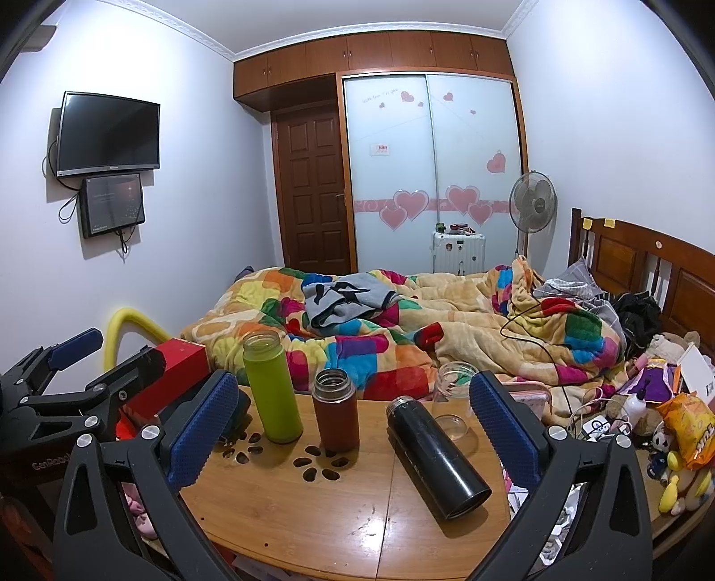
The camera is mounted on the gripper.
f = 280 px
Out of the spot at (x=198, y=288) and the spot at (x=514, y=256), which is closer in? the spot at (x=198, y=288)
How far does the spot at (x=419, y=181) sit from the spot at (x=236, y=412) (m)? 2.13 metres
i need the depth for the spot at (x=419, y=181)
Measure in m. 2.05 metres
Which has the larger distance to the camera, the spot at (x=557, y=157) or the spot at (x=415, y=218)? the spot at (x=415, y=218)
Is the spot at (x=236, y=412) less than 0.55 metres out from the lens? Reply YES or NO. YES
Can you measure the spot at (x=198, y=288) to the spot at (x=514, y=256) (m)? 2.54 metres
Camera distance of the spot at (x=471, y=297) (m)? 1.03 metres
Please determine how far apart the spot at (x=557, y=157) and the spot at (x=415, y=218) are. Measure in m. 1.27 metres
